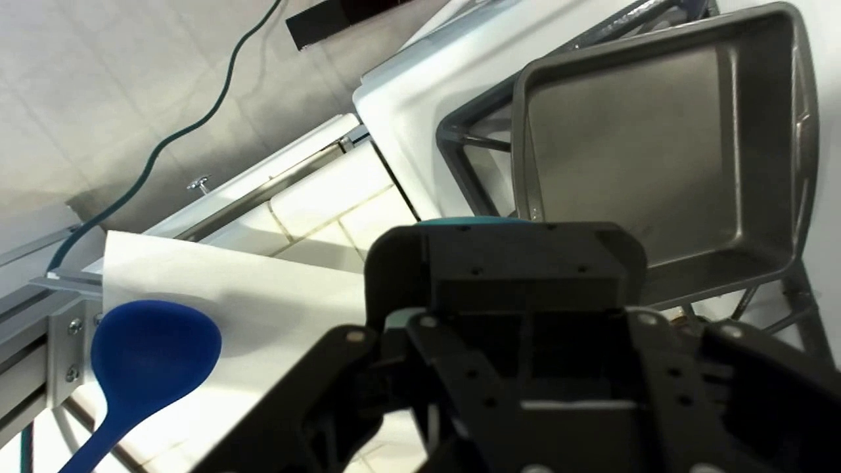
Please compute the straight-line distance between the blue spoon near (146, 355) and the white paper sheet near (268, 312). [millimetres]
approx 91 millimetres
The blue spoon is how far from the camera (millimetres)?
361 millimetres.
